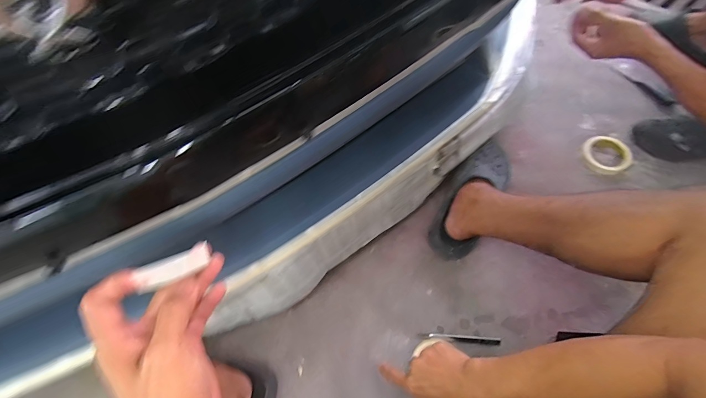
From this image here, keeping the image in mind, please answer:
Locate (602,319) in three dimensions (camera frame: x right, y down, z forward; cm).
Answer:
(45.7, 21.9, 59.7)

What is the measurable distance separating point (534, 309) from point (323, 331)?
40.5cm

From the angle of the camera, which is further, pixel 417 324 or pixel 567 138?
pixel 567 138

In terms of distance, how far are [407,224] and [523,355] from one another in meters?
0.357

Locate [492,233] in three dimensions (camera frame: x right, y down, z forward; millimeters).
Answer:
(247, 61, 578)

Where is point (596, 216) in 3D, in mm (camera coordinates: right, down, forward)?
(337, 24, 451)

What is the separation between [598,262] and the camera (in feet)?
1.497

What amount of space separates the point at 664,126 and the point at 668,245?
0.545m

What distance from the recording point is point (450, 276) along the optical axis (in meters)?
0.666

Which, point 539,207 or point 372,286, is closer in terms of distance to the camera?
point 539,207

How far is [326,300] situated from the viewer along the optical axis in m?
0.642

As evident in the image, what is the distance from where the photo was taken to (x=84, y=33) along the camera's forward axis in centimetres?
21.1

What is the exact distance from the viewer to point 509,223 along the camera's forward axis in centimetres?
53.9

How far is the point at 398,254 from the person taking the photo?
2.198ft

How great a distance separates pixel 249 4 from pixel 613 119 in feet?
3.013

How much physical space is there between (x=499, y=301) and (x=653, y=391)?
0.349m

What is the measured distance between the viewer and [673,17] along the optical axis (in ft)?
3.059

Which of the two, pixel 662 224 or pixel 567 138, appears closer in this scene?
pixel 662 224

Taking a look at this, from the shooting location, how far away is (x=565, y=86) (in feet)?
2.978

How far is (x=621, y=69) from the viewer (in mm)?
897

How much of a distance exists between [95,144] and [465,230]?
2.052 feet

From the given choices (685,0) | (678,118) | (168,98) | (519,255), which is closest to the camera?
(168,98)

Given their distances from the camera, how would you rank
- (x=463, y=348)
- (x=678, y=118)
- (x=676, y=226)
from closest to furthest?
1. (x=676, y=226)
2. (x=463, y=348)
3. (x=678, y=118)
